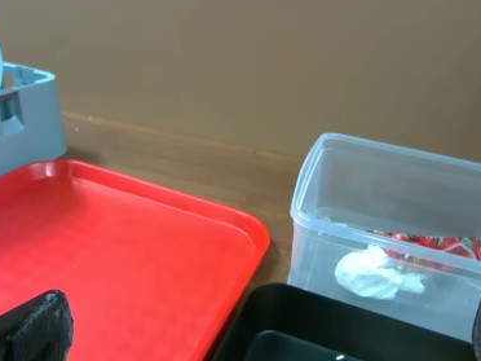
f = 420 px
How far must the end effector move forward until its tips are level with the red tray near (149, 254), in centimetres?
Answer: The red tray near (149, 254): 24.3 centimetres.
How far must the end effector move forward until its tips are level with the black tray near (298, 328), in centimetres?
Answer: The black tray near (298, 328): 16.8 centimetres.
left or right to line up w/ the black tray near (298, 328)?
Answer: Right.
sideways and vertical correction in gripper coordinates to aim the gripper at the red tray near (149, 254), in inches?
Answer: Move 4.6 inches left and 6.7 inches down.
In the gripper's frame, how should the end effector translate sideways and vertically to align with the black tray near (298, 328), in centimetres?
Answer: You'd move 1.8 centimetres right and 18.2 centimetres down.
